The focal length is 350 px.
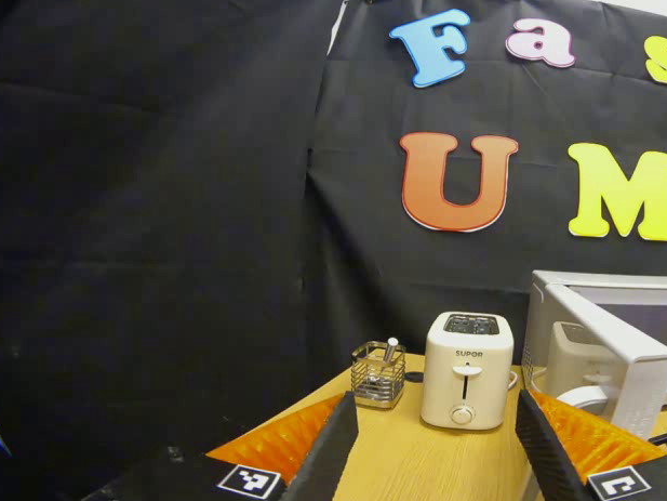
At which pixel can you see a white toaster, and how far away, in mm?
[466,369], 385 mm

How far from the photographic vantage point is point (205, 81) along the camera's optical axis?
0.66 metres

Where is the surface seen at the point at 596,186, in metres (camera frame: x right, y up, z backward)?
(0.645, 0.191, -0.669)

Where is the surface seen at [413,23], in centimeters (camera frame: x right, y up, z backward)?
(18.8, 85.5, -89.9)

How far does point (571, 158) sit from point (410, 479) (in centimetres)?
87.6

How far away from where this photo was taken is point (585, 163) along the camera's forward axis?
0.68 meters

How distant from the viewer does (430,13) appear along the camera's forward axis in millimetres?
882

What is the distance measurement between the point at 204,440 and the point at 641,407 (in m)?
0.85

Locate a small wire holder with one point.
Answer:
[378,373]

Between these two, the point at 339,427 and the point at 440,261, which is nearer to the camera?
the point at 339,427

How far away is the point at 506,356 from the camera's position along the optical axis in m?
0.38

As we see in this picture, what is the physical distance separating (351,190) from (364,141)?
0.542 feet

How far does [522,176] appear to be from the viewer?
0.75 metres

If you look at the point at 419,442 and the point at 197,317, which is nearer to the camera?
the point at 419,442

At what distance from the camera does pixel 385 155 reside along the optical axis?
892 mm

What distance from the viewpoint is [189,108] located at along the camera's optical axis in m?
0.65

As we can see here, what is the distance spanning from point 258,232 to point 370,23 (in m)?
0.87

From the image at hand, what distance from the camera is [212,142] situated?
0.71 meters

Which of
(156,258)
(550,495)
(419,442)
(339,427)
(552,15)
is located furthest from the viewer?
(552,15)
